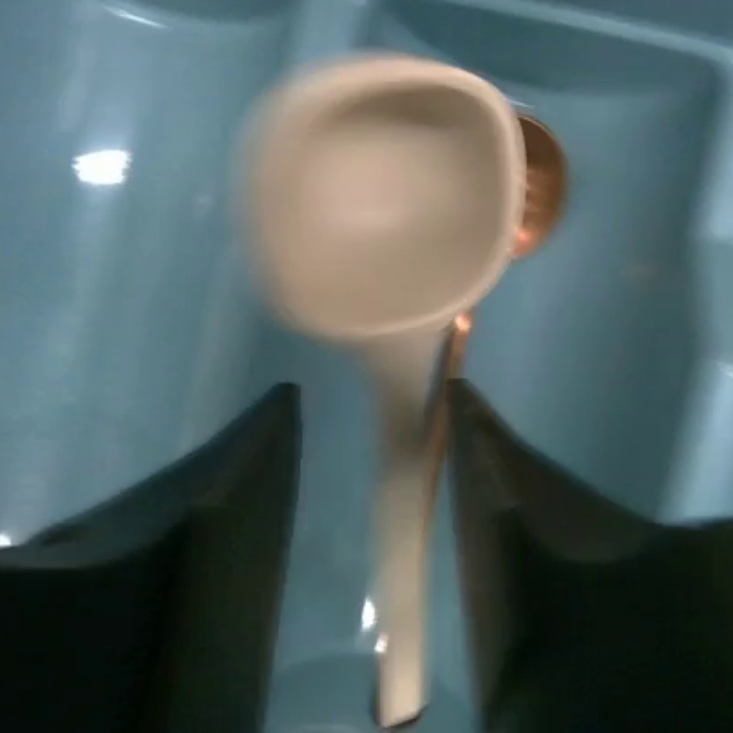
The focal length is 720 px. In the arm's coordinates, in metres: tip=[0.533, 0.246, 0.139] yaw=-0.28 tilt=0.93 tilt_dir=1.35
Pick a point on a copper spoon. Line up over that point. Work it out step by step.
Copper spoon: at (540, 181)
Spot straight below the gripper: (405, 376)
Offset right in the picture: about 0.045 m
Offset up in the picture: about 0.062 m
Picture right, in the arm's axes = (cos(yaw), sin(yaw)) = (cos(-0.28), sin(-0.28)) = (0.961, -0.276)
Picture up, in the arm's axes = (-sin(yaw), cos(yaw)) = (0.276, 0.961)
Move = offset right * picture right + offset up * picture up = 0.045 * (0.961, -0.276) + 0.062 * (0.276, 0.961) = (0.060, 0.047) m
Goal = tip + move = (0.533, 0.246) + (0.060, 0.047) = (0.593, 0.293) m
Distance to move = sqrt(0.060^2 + 0.047^2) = 0.076 m
Lined up before the move (within 0.02 m)? 0.076 >= 0.02, so no
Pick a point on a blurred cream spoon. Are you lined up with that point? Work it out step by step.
Blurred cream spoon: at (386, 210)
Spot straight below the gripper: (405, 376)
Offset right in the picture: about 0.003 m
Offset up in the picture: about 0.039 m
Picture right, in the arm's axes = (cos(yaw), sin(yaw)) = (cos(-0.28), sin(-0.28)) = (0.961, -0.276)
Picture up, in the arm's axes = (-sin(yaw), cos(yaw)) = (0.276, 0.961)
Move = offset right * picture right + offset up * picture up = 0.003 * (0.961, -0.276) + 0.039 * (0.276, 0.961) = (0.014, 0.037) m
Goal = tip + move = (0.533, 0.246) + (0.014, 0.037) = (0.547, 0.283) m
Distance to move = sqrt(0.014^2 + 0.037^2) = 0.040 m
Lined up (within 0.02 m)? 0.040 >= 0.02, so no
